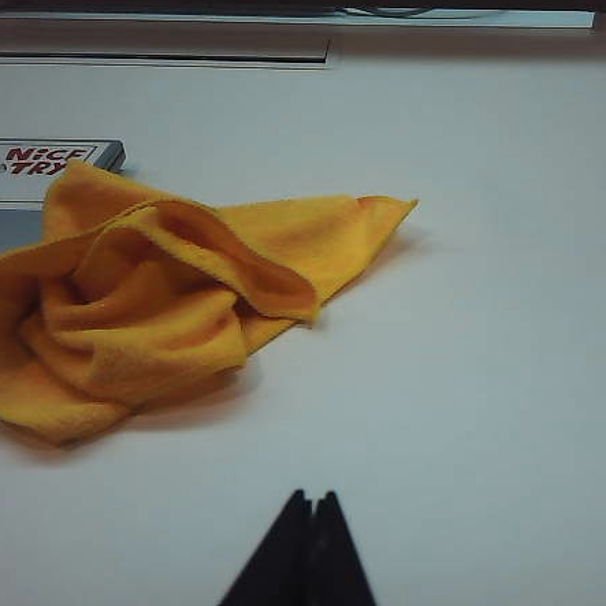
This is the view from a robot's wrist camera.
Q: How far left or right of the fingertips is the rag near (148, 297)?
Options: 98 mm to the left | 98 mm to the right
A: 98 mm to the left
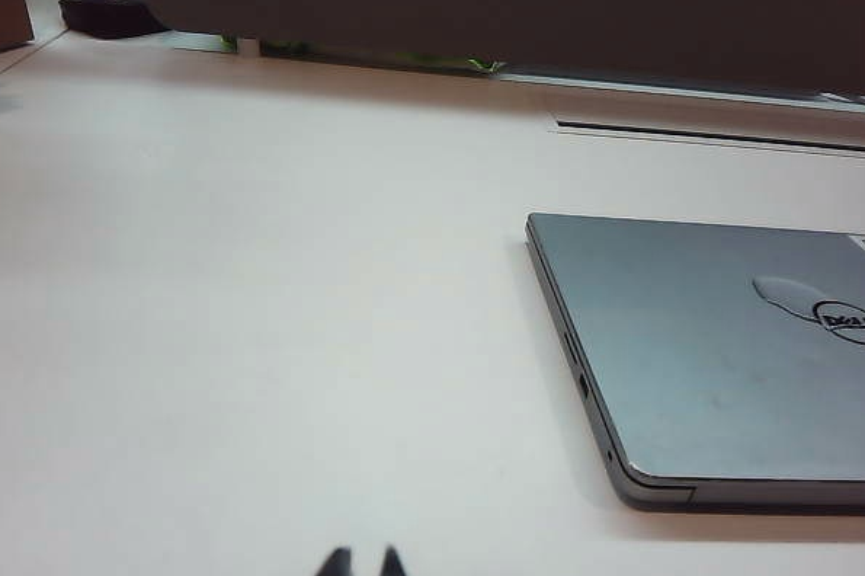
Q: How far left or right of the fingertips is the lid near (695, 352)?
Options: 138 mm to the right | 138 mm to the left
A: 138 mm to the right
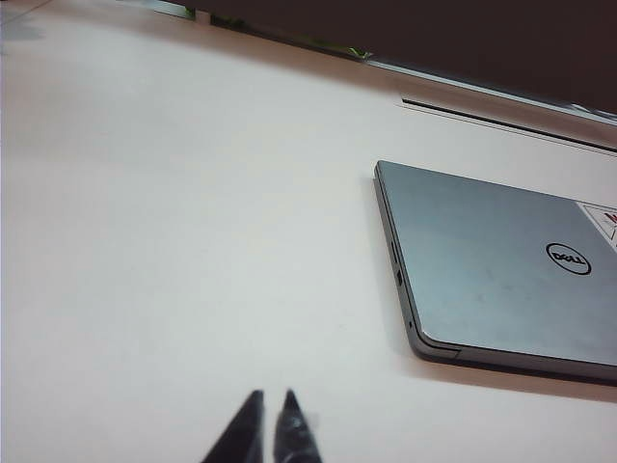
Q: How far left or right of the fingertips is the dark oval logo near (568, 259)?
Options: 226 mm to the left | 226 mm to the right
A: 226 mm to the right
